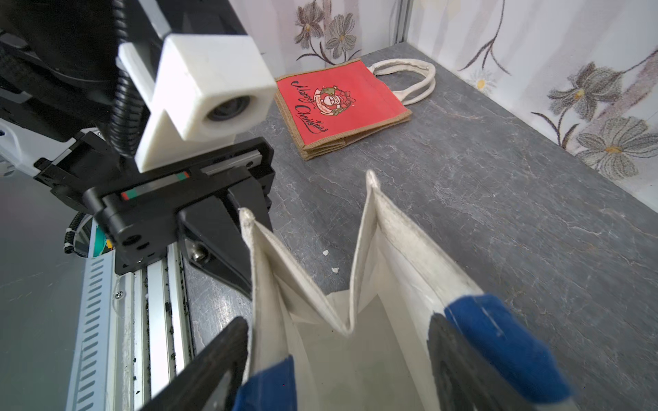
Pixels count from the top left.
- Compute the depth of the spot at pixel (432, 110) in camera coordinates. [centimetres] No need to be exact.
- approximately 54 cm
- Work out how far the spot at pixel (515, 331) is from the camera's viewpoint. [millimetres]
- approximately 70 mm
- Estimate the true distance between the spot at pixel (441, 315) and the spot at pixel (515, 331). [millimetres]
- approximately 26 mm
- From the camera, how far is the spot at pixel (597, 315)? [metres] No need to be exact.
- approximately 0.30 m
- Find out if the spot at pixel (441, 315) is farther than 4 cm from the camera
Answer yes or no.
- yes
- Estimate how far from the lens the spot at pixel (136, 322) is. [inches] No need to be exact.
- approximately 13 in
